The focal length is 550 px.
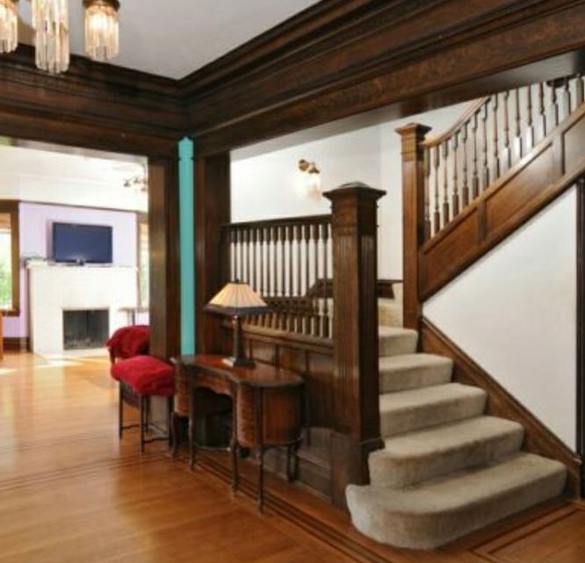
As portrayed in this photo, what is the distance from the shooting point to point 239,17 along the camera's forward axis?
317 cm

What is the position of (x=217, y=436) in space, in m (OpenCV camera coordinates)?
(-0.60, 1.24, 4.40)

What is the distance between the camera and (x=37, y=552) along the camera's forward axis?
2720 mm

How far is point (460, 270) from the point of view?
4327 mm

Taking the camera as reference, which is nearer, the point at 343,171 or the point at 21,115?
the point at 21,115

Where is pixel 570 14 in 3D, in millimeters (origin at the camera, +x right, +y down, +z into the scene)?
(1130, -1086, 2239)

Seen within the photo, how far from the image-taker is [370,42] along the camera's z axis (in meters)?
2.99

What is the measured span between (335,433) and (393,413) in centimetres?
45

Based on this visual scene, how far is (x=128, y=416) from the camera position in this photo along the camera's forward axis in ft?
17.9

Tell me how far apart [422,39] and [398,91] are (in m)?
0.28

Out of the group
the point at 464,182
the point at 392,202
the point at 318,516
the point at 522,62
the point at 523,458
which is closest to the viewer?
the point at 522,62

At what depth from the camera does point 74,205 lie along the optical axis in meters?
10.2

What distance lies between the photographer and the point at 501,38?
2472 mm

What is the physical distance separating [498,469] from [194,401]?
6.86 ft

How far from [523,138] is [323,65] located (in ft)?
5.70

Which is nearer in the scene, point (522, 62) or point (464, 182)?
point (522, 62)

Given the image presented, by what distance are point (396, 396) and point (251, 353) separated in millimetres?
1120

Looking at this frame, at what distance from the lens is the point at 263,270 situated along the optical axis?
4.10 m

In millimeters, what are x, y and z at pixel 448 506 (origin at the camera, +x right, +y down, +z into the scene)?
(828, 1195, 2932)

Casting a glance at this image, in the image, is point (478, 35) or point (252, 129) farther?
point (252, 129)

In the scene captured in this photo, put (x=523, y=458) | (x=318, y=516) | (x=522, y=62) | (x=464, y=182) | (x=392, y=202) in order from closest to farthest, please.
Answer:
(x=522, y=62), (x=318, y=516), (x=523, y=458), (x=464, y=182), (x=392, y=202)

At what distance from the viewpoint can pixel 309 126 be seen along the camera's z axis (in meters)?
3.47

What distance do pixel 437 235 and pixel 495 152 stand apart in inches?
30.9
